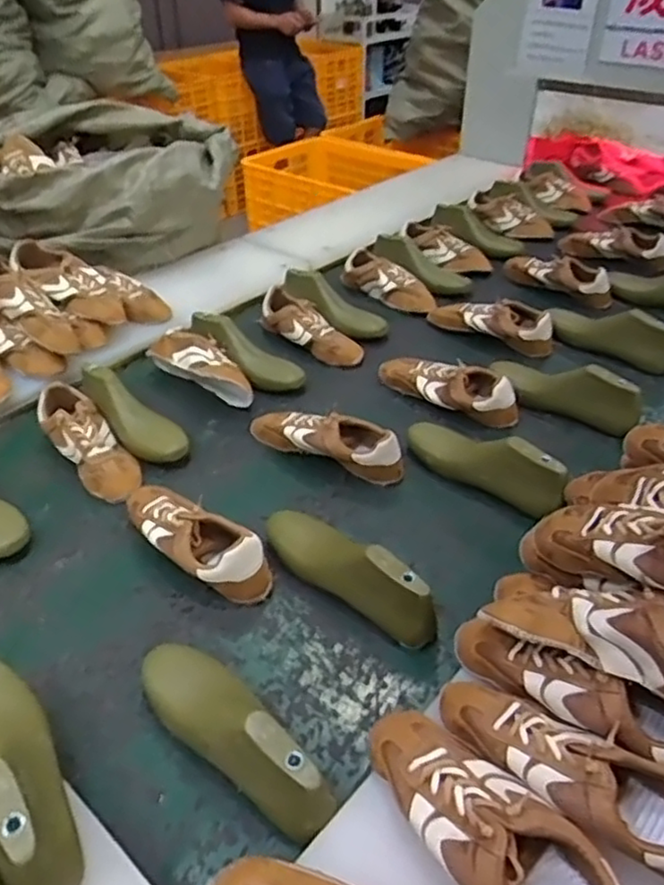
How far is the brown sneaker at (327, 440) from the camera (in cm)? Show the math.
Edges: (252, 419), (404, 473)
Real span across the view ≈ 24.7 cm
Apparent span = sqrt((404 - 252)^2 + (473 - 419)^2) = 161 px
Focal length ≈ 680 px
Depth = focal length * real span / apparent span = 680 * 24.7 / 161 = 104.3 cm
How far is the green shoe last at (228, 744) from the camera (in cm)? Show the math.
Edges: (147, 653), (331, 818)
Real span across the view ≈ 24.3 cm
Apparent span = sqrt((331 - 147)^2 + (818 - 653)^2) = 247 px
Depth = focal length * real span / apparent span = 680 * 24.3 / 247 = 66.9 cm
